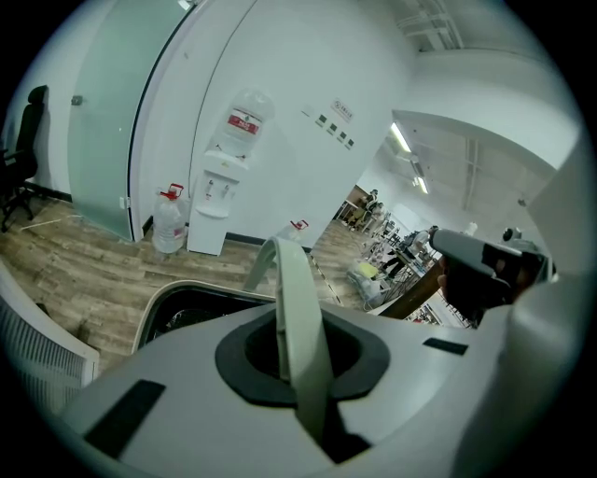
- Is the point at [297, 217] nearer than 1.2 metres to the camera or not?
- No.
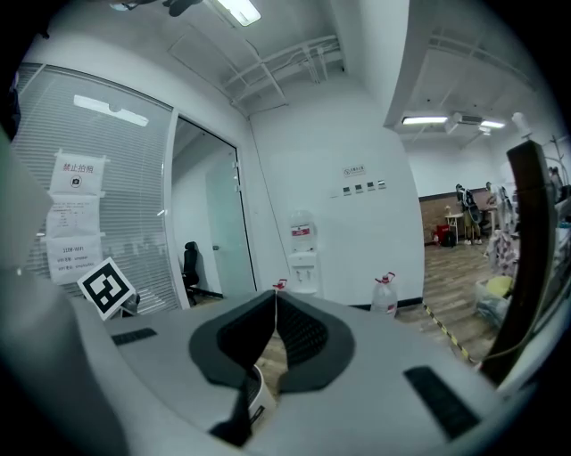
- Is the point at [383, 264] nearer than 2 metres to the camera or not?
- Yes.
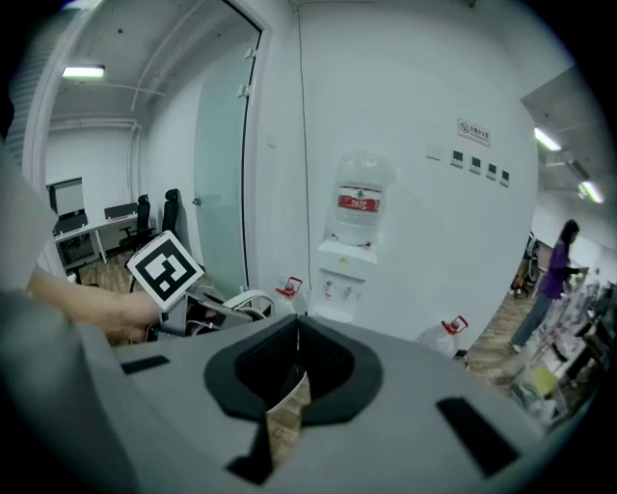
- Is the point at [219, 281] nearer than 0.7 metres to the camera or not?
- No.
